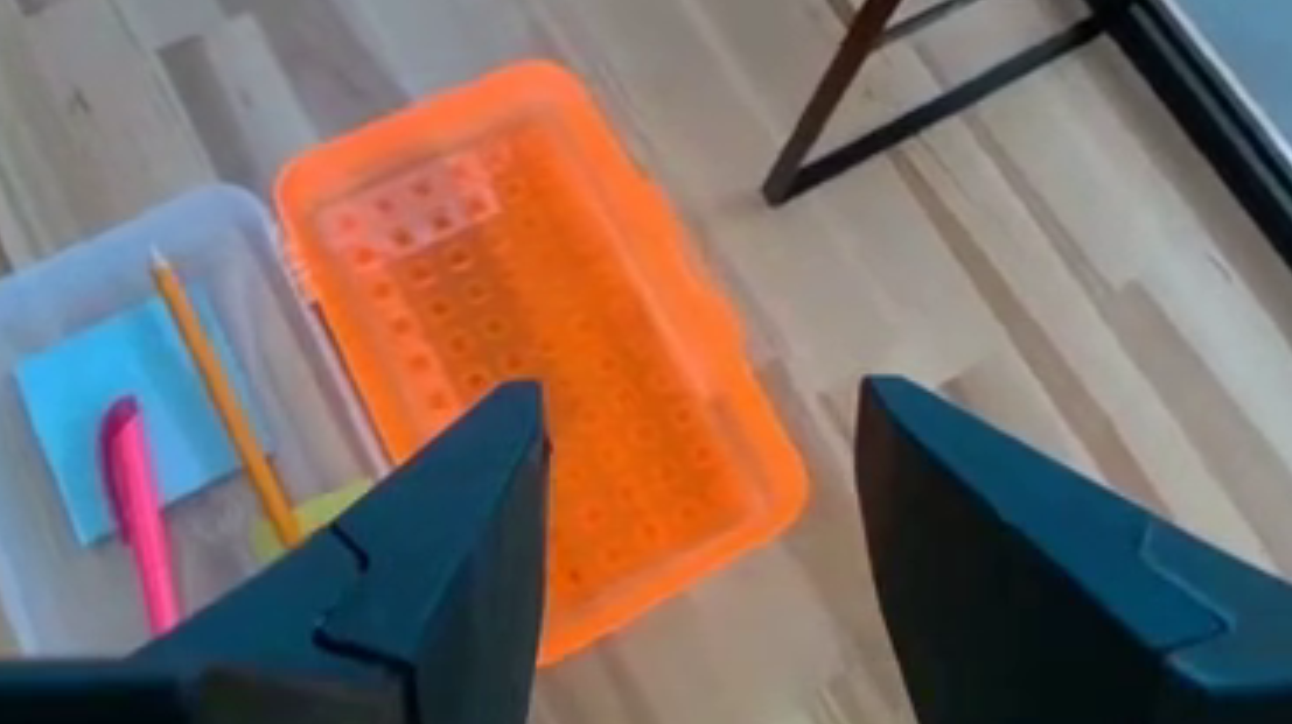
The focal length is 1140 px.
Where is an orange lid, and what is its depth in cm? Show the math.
Pixel: (547, 341)
Opposite edges: (401, 110), (683, 589)
Span in the image = sqrt((683 - 401)^2 + (589 - 110)^2) = 556 px
Actual span: about 22.7 cm
Distance = focal length * actual span / span in the image = 1140 * 22.7 / 556 = 46.5 cm
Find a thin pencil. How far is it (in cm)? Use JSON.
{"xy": [229, 403], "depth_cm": 43.1}
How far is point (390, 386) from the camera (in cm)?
45.2
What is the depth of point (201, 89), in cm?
49.4
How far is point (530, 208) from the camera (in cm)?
48.7
